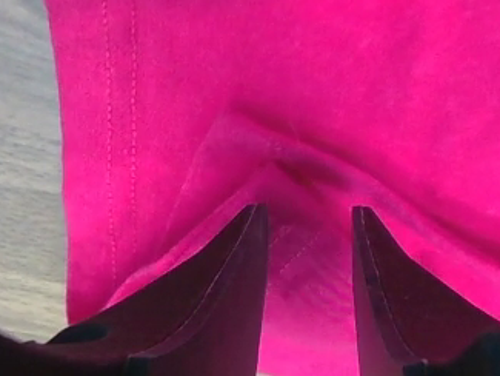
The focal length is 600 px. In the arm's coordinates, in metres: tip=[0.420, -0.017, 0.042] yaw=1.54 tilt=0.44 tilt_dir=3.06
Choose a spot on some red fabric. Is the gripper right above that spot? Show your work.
Red fabric: at (499, 8)
Where the gripper would land: (308, 178)
Error right in the picture ≈ 0.049 m
Error up in the picture ≈ 0.047 m
Picture right, in the arm's axes = (cos(yaw), sin(yaw)) = (cos(1.54), sin(1.54)) = (0.031, 1.000)
Picture up, in the arm's axes = (-sin(yaw), cos(yaw)) = (-1.000, 0.031)
Move = error right * picture right + error up * picture up = 0.049 * (0.031, 1.000) + 0.047 * (-1.000, 0.031) = (-0.045, 0.050) m
Goal = tip + move = (0.420, -0.017) + (-0.045, 0.050) = (0.375, 0.033) m
Distance to move = sqrt((-0.045)^2 + 0.050^2) = 0.067 m
Lined up (within 0.02 m)? 0.067 >= 0.02, so no
